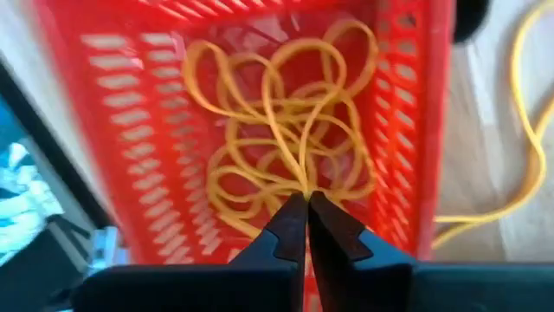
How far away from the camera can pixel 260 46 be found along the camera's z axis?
0.125 metres

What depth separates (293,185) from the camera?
0.142m

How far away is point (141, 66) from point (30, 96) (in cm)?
10.7

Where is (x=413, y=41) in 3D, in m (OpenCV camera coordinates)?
(0.036, -0.031, 0.076)

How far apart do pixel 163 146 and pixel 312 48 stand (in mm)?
79

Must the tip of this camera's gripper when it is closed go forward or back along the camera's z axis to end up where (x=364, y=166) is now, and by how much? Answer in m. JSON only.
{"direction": "forward", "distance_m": 0.024}

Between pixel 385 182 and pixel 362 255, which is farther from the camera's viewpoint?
pixel 385 182

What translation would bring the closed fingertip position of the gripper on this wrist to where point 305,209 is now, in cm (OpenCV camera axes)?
(-0.3, -0.2, -2.2)

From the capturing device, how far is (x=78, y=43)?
91mm

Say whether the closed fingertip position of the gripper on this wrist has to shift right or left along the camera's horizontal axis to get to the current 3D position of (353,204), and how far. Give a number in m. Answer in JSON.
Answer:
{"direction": "right", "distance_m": 0.026}

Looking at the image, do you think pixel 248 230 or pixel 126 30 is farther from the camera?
pixel 248 230

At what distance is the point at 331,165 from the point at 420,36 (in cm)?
7.7

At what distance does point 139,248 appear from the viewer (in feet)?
0.381

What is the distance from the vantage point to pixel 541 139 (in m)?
0.117

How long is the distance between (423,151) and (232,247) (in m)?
0.128

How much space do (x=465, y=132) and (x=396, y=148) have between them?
0.047 metres

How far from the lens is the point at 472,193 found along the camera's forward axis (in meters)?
0.132

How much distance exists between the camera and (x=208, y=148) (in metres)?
0.149

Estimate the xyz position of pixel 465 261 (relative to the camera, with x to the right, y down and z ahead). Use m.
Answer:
(0.097, 0.055, 0.147)

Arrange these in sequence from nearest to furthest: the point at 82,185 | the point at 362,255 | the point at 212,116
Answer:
the point at 362,255 → the point at 212,116 → the point at 82,185

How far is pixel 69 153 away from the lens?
0.586 feet

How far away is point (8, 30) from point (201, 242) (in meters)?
0.157

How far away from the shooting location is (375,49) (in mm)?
113

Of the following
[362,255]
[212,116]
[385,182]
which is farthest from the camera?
[212,116]

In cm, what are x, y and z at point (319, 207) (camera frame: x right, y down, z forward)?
(1.2, 1.6, 8.8)

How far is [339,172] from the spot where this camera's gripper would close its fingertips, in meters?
0.036

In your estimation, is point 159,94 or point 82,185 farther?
point 82,185
